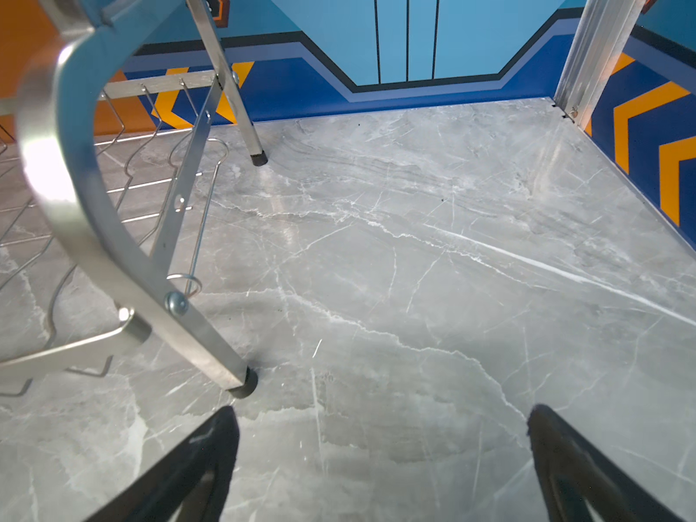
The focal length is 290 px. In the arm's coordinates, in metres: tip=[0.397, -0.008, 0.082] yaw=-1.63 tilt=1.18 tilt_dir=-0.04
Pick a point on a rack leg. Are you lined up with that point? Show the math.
Rack leg: at (242, 383)
Going straight down, the gripper lands at: (387, 458)
Offset right in the picture ≈ -0.080 m
Offset up in the picture ≈ 0.032 m
Picture right, in the arm's axes = (cos(yaw), sin(yaw)) = (cos(-1.63), sin(-1.63)) = (-0.059, -0.998)
Picture up, in the arm's axes = (-sin(yaw), cos(yaw)) = (0.998, -0.059)
Move = offset right · picture right + offset up · picture up = -0.080 · (-0.059, -0.998) + 0.032 · (0.998, -0.059) = (0.037, 0.078) m
New position = tip + move = (0.397, -0.008) + (0.037, 0.078) = (0.434, 0.070) m
Length of the move = √(0.037² + 0.078²) = 0.086 m
Lined up (within 0.02 m)? 0.086 ≥ 0.02, so no
